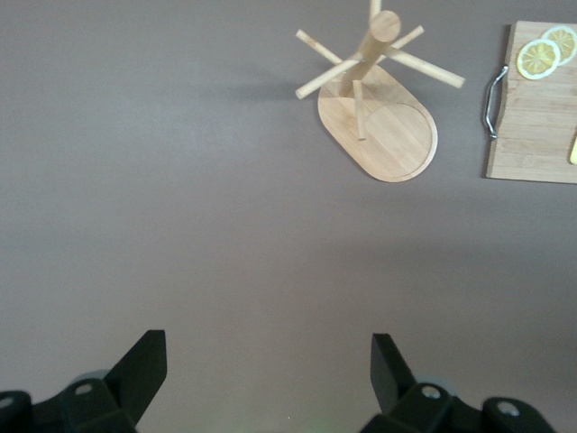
(1) How far from the camera would you say the spot at pixel (309,391) is?
Solution: 0.672 m.
(2) the depth at the spot at pixel (376,102)?
Solution: 0.561 m.
(3) distance the spot at pixel (383,181) and the spot at pixel (376,102)
Solution: 0.130 m.
(4) Where along the depth axis is the spot at pixel (166,151), counting from the camera?
Solution: 0.596 m.
(5) What's the camera's distance to the spot at pixel (351,53)?
Solution: 0.559 m.
(6) So how far away from us is the spot at pixel (559,153) in this picture?
Solution: 0.560 m.
(7) How far is the spot at pixel (104,29) from where the picture was taken?
Solution: 0.564 m.
